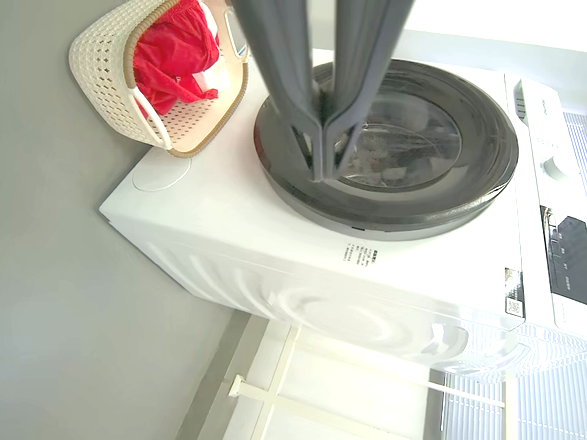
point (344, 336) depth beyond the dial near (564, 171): 0.237 metres.
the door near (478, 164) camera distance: 0.437 metres.
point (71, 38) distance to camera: 0.440 metres.
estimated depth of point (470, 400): 0.965 metres.
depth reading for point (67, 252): 0.510 metres.
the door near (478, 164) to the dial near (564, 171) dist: 0.169 metres.
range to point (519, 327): 0.349 metres.
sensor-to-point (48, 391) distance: 0.519 metres.
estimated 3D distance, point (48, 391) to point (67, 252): 0.230 metres.
